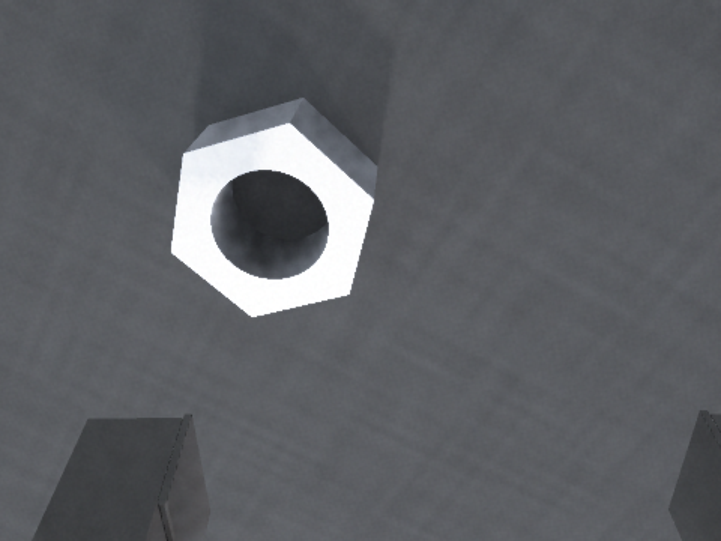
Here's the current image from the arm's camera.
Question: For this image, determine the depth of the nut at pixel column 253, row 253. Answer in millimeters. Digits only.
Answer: 133

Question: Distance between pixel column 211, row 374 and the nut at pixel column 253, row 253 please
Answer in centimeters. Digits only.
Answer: 3.8

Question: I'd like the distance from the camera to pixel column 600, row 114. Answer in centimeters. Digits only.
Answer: 12.7

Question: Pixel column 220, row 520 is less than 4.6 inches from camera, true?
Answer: Nope.

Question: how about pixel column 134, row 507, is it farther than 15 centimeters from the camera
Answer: Nope.

